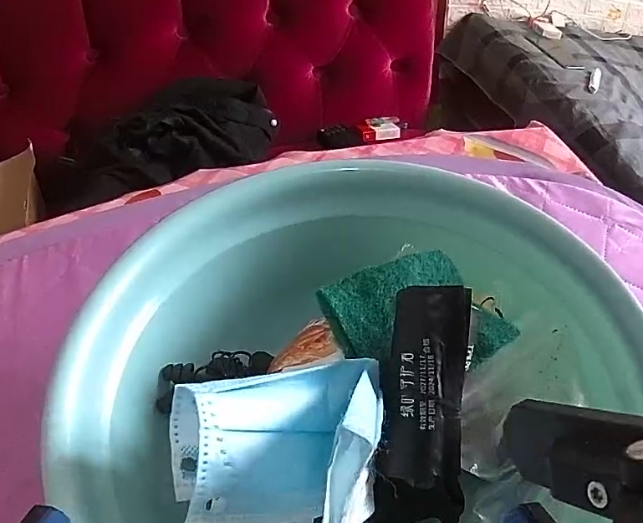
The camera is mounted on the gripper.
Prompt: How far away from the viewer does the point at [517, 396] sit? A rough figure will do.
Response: Roughly 0.21 m

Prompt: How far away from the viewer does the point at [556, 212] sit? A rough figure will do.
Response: Roughly 0.39 m

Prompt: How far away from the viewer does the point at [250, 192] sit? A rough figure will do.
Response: Roughly 0.26 m

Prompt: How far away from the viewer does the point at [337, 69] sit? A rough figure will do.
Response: Roughly 1.06 m

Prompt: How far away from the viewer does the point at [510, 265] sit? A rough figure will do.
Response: Roughly 0.26 m

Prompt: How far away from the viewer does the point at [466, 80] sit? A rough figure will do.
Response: Roughly 1.26 m

